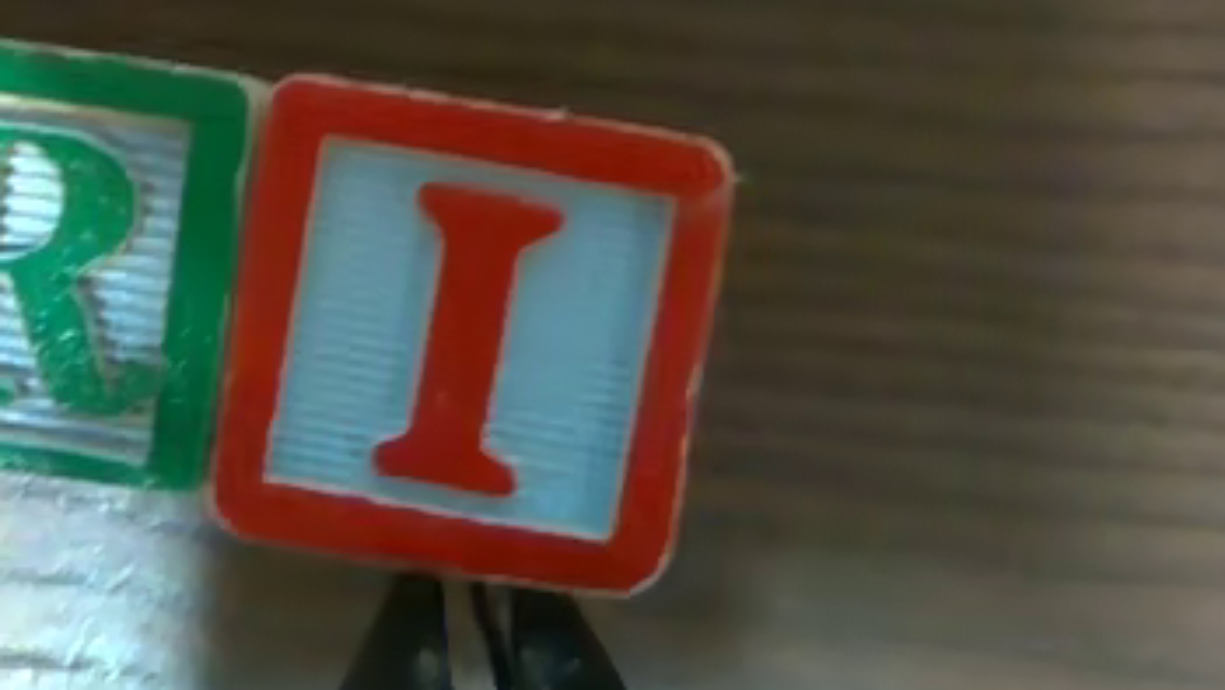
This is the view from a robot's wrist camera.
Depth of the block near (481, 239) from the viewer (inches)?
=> 3 in
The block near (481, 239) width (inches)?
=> 1 in
